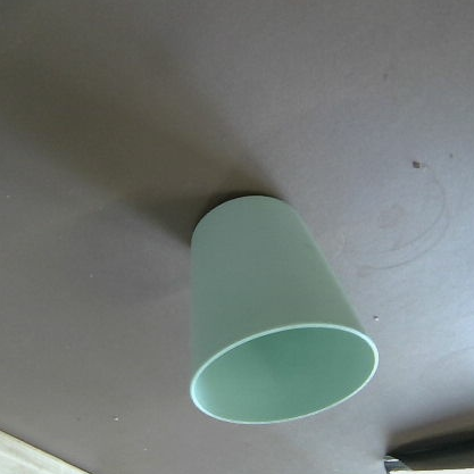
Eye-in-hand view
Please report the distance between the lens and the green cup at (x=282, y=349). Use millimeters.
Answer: That's 256 millimeters.
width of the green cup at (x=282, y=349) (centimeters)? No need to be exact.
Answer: Just about 6 centimeters.
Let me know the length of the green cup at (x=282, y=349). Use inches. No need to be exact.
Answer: Estimated 4 inches.
